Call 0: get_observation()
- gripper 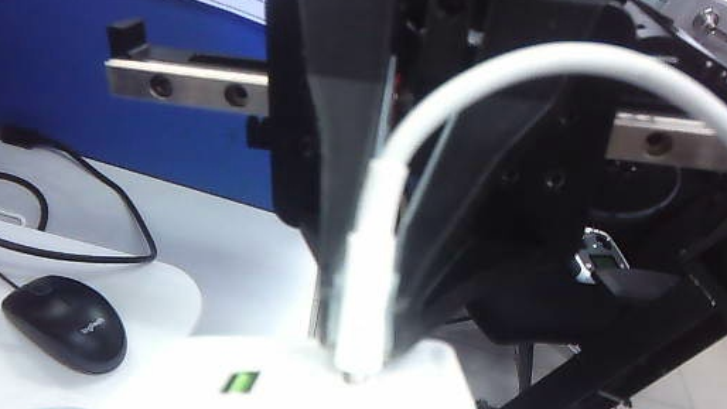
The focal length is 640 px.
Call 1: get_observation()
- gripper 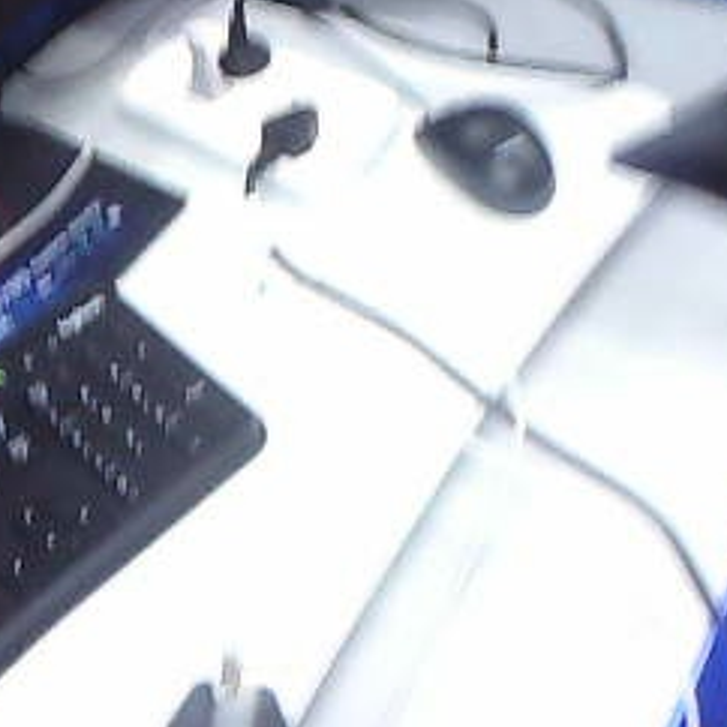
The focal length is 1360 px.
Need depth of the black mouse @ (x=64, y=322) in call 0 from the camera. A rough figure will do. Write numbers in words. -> Fifty-two centimetres
